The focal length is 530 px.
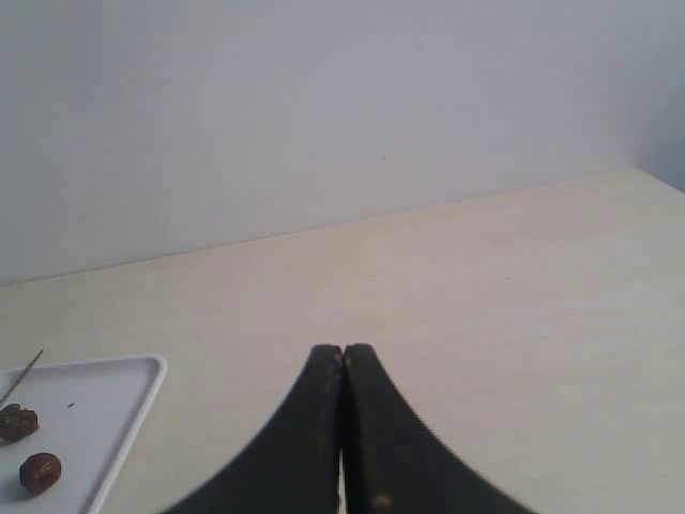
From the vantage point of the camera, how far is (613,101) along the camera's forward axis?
2.036 feet

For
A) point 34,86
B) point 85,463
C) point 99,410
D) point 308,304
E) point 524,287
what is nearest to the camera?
point 85,463

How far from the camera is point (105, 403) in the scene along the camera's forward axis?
462mm

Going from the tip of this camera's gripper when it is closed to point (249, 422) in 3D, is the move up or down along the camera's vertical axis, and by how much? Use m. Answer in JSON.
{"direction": "down", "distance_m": 0.114}

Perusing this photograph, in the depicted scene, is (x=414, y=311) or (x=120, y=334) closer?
(x=414, y=311)

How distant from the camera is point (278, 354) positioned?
482 mm

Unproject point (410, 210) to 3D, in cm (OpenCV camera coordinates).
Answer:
(9.0, -3.3, 68.1)

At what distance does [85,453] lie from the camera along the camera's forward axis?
414mm

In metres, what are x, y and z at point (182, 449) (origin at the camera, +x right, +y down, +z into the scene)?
(-0.120, 0.161, 0.402)

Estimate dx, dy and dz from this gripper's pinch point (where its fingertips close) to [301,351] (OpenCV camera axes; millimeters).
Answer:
(-35, 73, 359)

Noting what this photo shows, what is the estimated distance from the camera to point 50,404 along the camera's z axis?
47.1 centimetres

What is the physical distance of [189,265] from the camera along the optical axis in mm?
670

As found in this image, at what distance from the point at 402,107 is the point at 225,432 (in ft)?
1.301

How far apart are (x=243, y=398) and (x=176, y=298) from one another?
0.671ft

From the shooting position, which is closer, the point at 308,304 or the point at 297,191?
the point at 308,304

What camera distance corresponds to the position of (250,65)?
1.908 feet

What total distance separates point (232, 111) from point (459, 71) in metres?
0.261

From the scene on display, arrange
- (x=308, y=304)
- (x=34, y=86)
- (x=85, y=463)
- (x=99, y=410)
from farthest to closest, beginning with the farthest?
(x=34, y=86)
(x=308, y=304)
(x=99, y=410)
(x=85, y=463)

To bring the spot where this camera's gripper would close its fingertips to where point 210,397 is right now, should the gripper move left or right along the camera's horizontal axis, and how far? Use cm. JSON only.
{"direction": "left", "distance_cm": 11.0}

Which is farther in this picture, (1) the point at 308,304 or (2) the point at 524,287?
(1) the point at 308,304

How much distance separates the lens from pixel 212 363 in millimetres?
487

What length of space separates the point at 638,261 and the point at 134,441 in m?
0.469

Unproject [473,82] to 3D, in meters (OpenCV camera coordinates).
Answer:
(0.151, -0.174, 0.602)

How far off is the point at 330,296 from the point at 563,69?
0.365 meters

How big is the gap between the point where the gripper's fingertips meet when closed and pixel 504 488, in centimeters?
26.1

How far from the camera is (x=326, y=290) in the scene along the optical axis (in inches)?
22.03

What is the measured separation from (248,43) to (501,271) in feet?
1.172
